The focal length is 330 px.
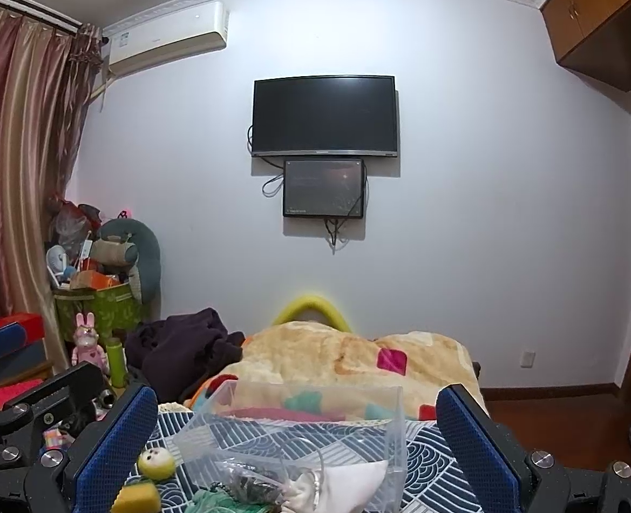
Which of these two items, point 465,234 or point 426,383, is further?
point 465,234

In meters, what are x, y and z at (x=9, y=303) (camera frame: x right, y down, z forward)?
(-1.600, 0.186, 1.193)

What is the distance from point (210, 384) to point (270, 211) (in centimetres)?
108.1

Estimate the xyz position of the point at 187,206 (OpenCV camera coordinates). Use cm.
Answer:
(-71.0, -29.5, 176.1)

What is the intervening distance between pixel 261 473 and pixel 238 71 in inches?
75.22

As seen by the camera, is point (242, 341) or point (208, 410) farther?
point (242, 341)

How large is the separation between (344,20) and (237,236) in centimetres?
138.4

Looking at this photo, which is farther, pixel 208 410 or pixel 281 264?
pixel 281 264

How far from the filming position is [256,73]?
1.64 metres

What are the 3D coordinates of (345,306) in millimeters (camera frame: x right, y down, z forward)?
(152, 253, 1693)

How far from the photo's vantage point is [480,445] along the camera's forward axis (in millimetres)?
80

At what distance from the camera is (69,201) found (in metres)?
1.67

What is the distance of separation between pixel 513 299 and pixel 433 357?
1008 mm

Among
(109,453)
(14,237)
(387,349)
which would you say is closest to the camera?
(109,453)

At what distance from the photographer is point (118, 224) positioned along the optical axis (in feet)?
5.69

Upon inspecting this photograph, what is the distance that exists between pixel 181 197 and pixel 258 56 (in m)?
0.93

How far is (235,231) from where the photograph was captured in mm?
1736

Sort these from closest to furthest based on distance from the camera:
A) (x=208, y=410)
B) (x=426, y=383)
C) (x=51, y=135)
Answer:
(x=208, y=410) < (x=426, y=383) < (x=51, y=135)

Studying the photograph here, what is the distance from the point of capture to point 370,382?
0.75 meters

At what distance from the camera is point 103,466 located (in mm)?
64

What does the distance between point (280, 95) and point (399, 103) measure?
0.60 m

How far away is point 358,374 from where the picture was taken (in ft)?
2.59

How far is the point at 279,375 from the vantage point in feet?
2.69
